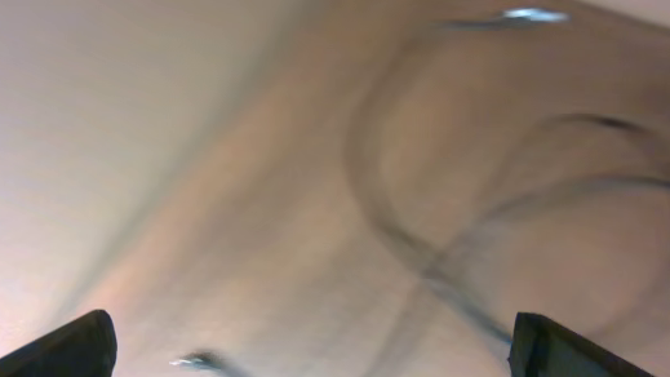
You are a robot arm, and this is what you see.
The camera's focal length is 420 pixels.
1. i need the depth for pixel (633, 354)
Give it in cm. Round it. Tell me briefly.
The camera is separated from pixel (633, 354) by 21 cm.
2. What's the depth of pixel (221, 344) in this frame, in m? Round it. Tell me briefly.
In camera coordinates, pixel (221, 344) has a depth of 0.34 m.
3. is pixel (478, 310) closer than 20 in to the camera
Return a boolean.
true
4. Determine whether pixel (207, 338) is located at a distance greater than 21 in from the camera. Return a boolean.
false
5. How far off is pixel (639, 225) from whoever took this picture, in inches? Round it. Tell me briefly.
Pixel (639, 225) is at a depth of 9 in.
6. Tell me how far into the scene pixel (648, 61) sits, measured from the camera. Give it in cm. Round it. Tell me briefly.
The z-distance from the camera to pixel (648, 61) is 25 cm.
